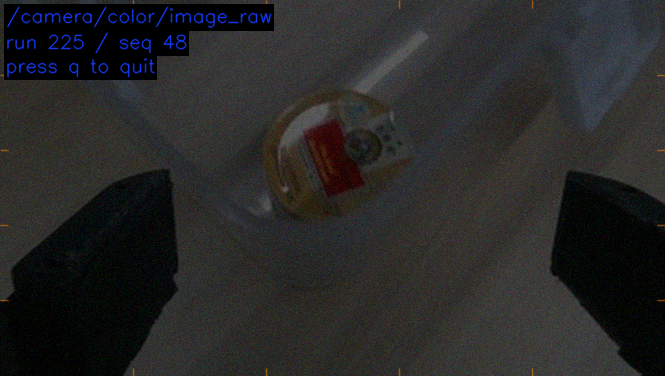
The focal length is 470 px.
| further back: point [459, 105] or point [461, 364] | point [459, 105] |
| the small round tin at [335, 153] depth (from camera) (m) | 0.215 |
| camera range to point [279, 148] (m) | 0.215 |
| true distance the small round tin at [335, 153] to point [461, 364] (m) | 0.107 |
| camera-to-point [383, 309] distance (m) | 0.215 |
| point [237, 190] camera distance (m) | 0.236 |
